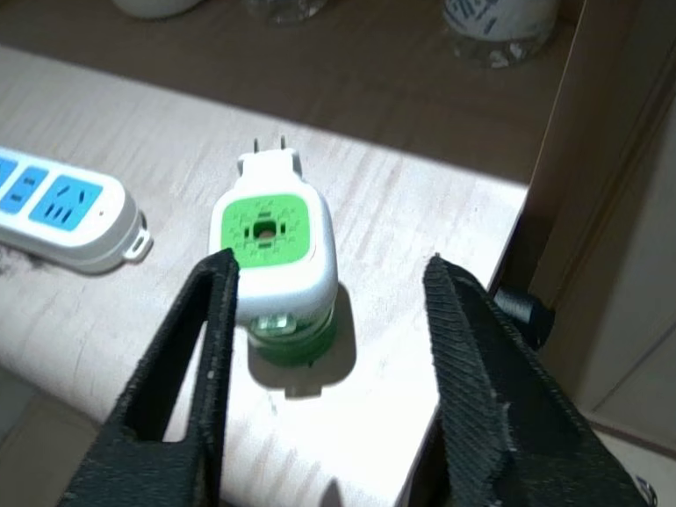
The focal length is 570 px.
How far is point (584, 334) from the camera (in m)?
0.623
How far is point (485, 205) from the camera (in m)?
0.316
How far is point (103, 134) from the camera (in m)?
0.393
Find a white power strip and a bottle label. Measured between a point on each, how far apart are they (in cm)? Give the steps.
White power strip: at (53, 208), depth ≈ 32.5 cm
Bottle label: at (502, 6), depth ≈ 32.3 cm
Offset across the image ≈ 28.4 cm
Depth offset = 32.5 - 32.3 = 0.2 cm
Total distance = √(offset across the image² + depth offset²) = √(28.4² + 0.2²) = 28.4 cm
